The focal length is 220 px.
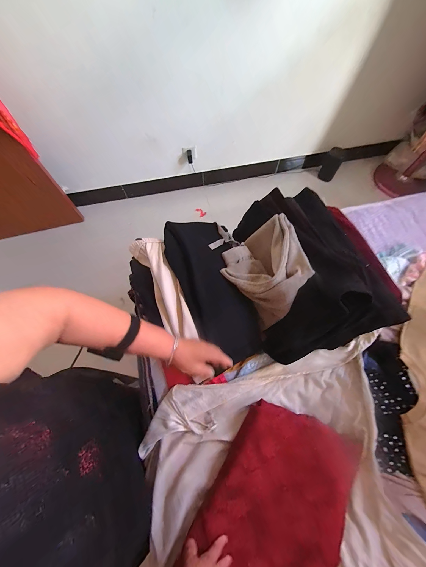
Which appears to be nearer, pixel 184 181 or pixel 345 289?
pixel 345 289

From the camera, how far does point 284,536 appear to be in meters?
0.52

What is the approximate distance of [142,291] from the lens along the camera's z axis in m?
0.66

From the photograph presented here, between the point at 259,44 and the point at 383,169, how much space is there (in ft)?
4.51

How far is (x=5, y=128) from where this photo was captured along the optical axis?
43.44 inches

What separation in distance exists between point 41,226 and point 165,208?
0.97m

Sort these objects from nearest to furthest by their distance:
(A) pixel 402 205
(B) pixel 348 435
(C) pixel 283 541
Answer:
(C) pixel 283 541, (B) pixel 348 435, (A) pixel 402 205

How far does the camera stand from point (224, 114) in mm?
1534

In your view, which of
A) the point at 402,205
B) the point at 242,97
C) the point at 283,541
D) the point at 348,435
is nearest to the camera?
the point at 283,541

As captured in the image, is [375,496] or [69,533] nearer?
[375,496]

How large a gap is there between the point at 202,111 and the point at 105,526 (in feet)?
6.91

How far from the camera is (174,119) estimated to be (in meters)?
1.45

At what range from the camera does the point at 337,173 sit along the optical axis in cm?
182.6

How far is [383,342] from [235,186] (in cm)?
161.0

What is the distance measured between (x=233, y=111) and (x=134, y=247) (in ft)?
4.79

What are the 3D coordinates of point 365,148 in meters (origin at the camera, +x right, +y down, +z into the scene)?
(1.320, -1.172, 1.884)

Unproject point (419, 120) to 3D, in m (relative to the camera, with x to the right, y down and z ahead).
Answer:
(1.658, -1.313, 1.748)

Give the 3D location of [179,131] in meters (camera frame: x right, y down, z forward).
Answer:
(-0.239, -1.077, 1.535)

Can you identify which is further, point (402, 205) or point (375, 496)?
point (402, 205)

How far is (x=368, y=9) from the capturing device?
122.2 centimetres

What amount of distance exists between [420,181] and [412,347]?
1.89 meters

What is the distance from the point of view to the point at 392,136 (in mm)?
1948

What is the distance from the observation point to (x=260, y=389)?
2.234 feet
